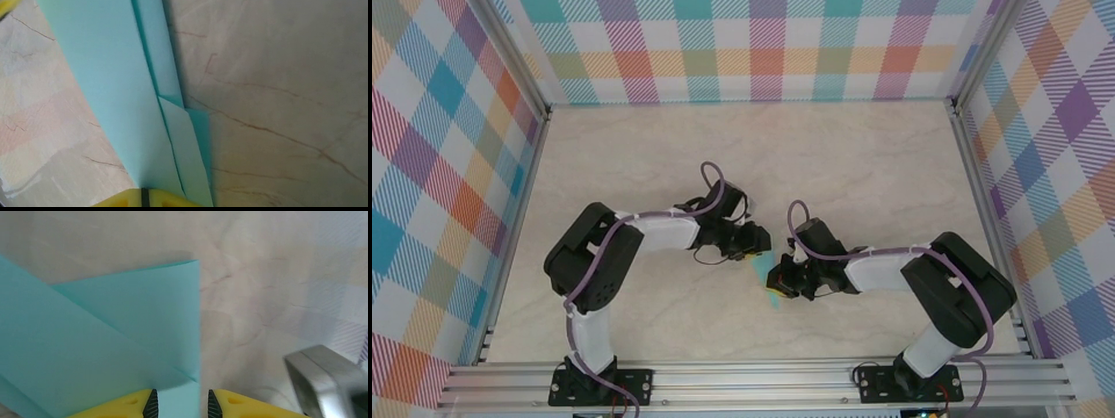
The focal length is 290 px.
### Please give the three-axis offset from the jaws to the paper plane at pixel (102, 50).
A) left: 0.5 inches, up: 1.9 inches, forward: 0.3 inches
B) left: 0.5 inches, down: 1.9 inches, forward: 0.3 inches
A

